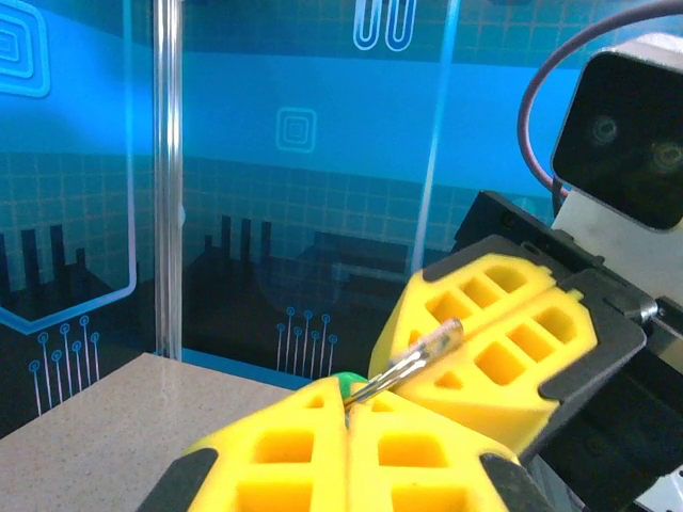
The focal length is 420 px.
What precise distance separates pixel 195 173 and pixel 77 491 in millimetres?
545

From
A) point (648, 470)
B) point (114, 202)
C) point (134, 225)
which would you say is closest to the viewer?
point (648, 470)

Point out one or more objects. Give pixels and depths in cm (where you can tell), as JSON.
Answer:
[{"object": "key", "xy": [411, 365], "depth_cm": 9.5}, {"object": "green keyring tag", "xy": [352, 381]}]

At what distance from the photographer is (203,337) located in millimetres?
893

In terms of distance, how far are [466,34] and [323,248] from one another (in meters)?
0.418

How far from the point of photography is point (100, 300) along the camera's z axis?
72.5 cm

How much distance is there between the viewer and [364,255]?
2.469 feet

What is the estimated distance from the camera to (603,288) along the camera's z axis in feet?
0.397

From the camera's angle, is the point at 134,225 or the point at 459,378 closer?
the point at 459,378

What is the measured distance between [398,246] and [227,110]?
1.312 ft

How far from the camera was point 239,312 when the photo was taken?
85.3cm

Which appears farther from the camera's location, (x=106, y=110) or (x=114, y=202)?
(x=114, y=202)

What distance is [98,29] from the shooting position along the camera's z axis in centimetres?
63.2

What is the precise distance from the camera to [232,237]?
2.689 ft

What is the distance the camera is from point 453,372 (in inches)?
3.85

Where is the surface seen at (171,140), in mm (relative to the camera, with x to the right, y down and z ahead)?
(-322, -218, 783)

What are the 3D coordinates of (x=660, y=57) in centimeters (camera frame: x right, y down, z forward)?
(7.9, -4.9, 10.2)

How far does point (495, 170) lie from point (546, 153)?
0.078 m
